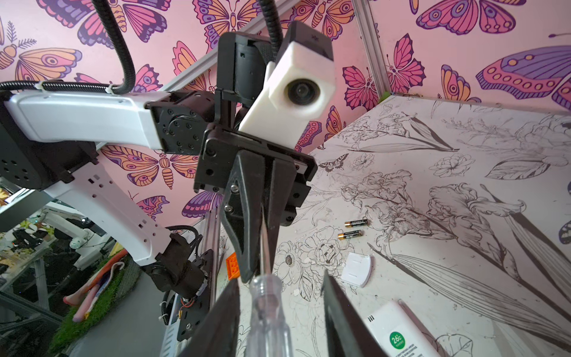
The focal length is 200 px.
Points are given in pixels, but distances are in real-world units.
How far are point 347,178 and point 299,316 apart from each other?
0.30 metres

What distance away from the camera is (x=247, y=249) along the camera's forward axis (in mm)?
117

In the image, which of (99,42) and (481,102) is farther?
(99,42)

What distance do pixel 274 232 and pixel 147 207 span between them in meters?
0.75

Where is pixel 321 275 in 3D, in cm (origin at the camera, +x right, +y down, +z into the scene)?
(7.1, 16.7, 35.2)

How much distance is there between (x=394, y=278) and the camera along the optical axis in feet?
0.95

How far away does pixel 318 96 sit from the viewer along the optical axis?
4.91 inches

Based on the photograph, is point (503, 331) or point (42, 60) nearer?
point (503, 331)

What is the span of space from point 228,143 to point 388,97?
2.309 feet

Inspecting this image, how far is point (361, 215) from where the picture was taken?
15.64 inches

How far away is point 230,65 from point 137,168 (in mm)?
622

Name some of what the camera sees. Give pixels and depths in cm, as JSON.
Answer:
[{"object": "screwdriver", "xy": [268, 308], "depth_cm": 8.1}]

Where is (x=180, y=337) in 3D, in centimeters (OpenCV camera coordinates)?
(-19.9, 30.7, 40.2)

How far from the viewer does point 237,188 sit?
151 millimetres

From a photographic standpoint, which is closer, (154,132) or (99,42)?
(154,132)

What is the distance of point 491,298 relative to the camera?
226 mm

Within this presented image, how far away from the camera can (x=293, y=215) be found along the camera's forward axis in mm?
194

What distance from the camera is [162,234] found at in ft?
1.33
